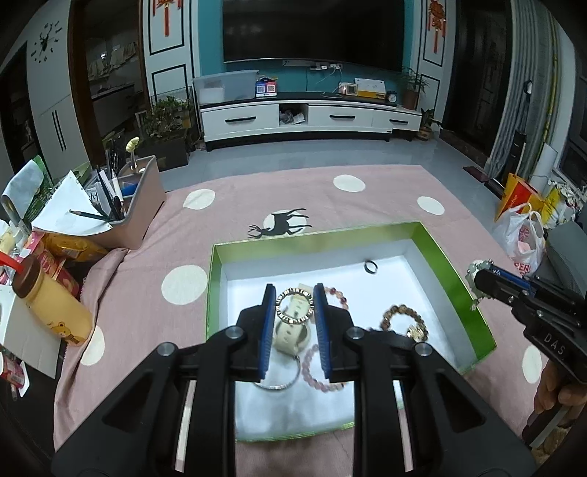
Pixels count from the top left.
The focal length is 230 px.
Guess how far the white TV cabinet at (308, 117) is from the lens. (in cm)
I'd estimate 165.2 cm.
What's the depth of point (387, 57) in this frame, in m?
Depth: 1.528 m.
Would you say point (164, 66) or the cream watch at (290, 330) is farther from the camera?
I'd go with point (164, 66).
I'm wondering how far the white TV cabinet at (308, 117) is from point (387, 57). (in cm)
Straight line: 108.7 cm.
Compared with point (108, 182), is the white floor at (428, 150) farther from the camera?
Yes
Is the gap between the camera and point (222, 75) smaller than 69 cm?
No
